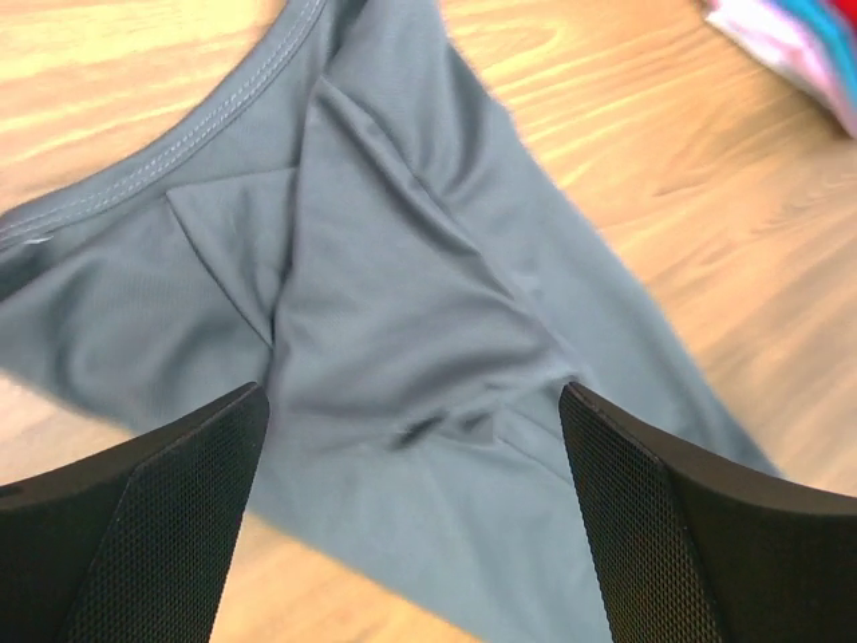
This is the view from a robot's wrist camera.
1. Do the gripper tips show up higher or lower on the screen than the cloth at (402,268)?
lower
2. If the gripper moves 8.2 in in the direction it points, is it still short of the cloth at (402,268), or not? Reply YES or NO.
NO
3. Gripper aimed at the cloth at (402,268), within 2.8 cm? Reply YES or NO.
NO
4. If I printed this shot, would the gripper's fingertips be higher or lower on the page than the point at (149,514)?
higher
